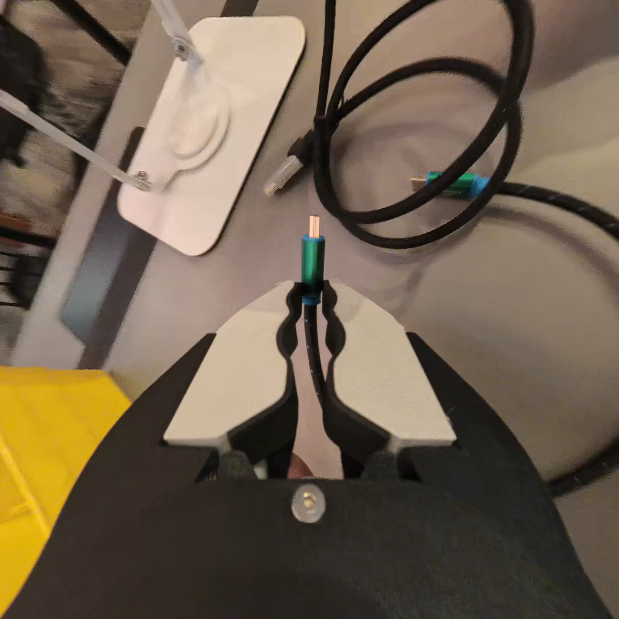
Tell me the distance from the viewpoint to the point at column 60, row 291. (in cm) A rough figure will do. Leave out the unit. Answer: 36
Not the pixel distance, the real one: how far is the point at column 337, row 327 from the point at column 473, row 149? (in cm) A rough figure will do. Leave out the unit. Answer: 10
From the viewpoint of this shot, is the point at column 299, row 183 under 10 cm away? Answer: nope
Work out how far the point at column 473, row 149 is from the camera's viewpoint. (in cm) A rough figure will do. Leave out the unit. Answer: 12
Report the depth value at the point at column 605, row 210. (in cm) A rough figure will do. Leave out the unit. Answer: 14
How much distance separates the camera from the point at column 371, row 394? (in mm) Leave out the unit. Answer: 73
